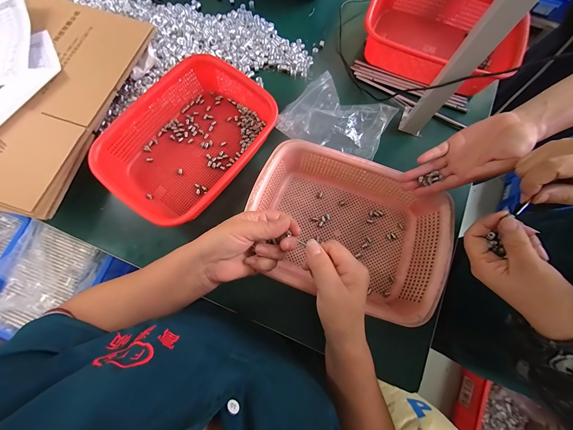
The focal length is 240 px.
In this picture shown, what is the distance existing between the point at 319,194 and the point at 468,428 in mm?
1143

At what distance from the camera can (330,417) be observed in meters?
0.235

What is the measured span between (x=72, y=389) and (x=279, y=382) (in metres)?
0.168

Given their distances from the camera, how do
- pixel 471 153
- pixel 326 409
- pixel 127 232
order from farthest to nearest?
pixel 127 232, pixel 471 153, pixel 326 409

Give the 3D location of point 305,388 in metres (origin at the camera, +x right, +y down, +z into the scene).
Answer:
(0.020, 0.182, 0.256)

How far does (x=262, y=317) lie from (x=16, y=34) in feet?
2.338

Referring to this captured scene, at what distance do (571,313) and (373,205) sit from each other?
0.874 ft

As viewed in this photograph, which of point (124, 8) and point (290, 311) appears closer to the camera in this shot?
point (290, 311)

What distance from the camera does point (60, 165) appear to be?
1.341ft

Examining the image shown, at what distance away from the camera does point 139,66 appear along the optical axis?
0.495 m

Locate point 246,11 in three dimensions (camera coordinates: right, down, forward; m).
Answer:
(-0.093, -0.468, 0.563)

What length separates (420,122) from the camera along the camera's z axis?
452mm

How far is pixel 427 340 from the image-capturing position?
15.45 inches

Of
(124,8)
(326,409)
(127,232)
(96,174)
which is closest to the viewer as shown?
(326,409)

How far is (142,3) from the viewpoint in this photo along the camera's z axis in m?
0.551

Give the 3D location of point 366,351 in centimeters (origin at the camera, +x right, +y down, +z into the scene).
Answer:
(8.9, 15.3, 27.4)

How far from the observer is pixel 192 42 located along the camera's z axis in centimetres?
51.7

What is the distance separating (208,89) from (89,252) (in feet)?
2.157

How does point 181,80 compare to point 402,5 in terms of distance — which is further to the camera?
point 402,5

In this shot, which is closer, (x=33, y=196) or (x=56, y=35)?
(x=33, y=196)

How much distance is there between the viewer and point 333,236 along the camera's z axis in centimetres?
43.0

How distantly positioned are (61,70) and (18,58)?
8.2 centimetres

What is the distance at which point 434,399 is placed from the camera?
107.6 centimetres
